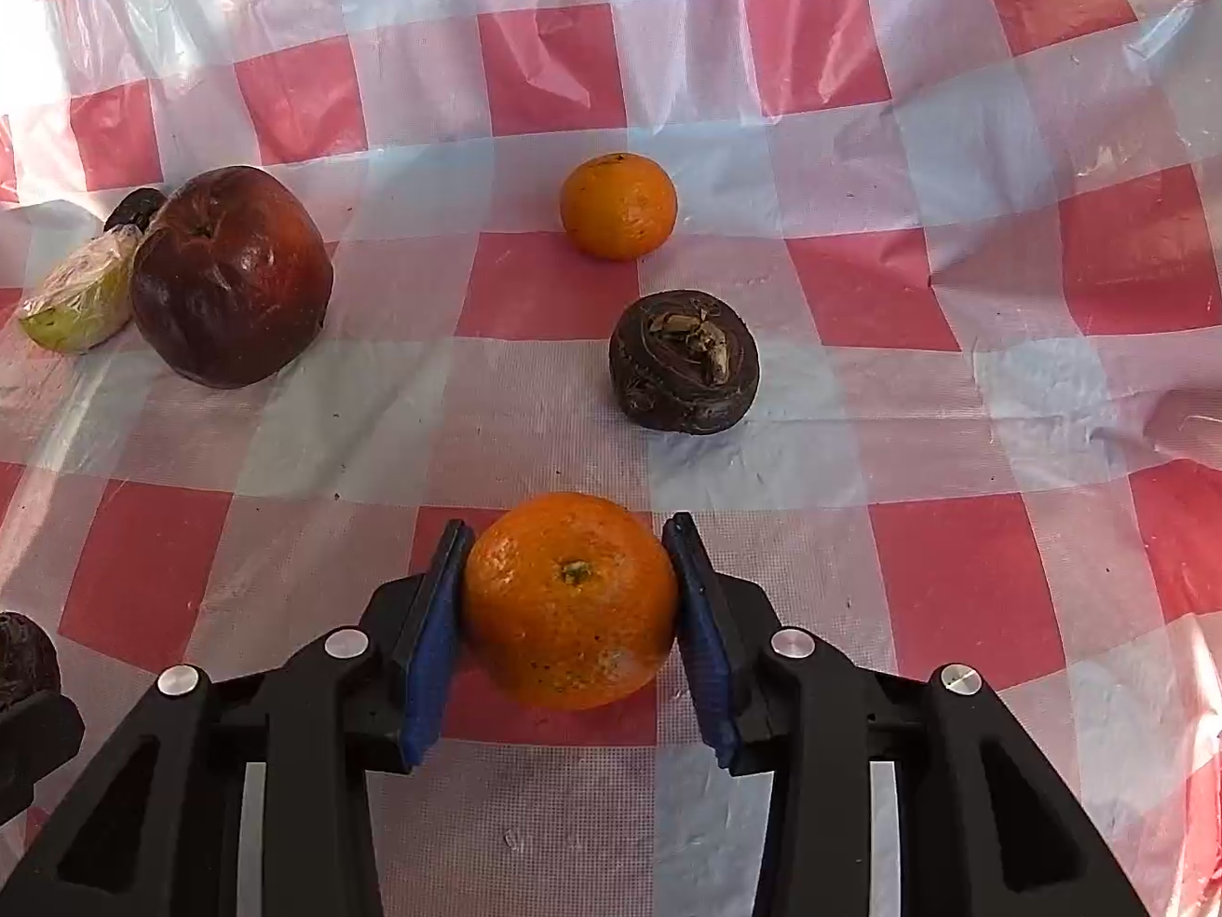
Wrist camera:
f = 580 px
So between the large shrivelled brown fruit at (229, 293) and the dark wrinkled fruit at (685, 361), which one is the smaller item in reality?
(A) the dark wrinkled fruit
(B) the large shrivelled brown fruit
A
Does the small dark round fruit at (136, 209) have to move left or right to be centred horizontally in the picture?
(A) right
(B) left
A
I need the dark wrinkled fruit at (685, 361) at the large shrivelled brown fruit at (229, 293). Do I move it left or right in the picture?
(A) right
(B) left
B
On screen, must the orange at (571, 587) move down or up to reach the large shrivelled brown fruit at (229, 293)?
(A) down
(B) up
B
